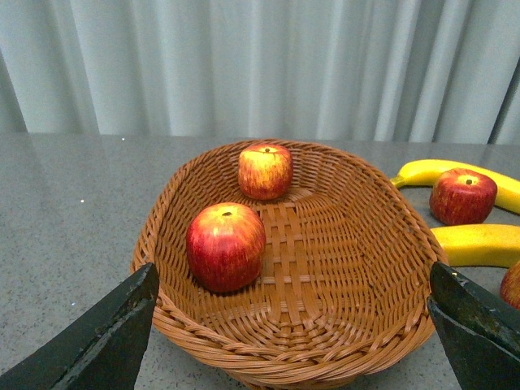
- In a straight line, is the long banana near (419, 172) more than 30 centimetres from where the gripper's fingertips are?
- yes
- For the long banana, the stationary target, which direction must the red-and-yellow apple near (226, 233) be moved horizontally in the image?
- right
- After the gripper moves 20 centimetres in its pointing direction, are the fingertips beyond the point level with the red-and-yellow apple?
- yes
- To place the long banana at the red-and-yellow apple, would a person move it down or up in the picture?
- down
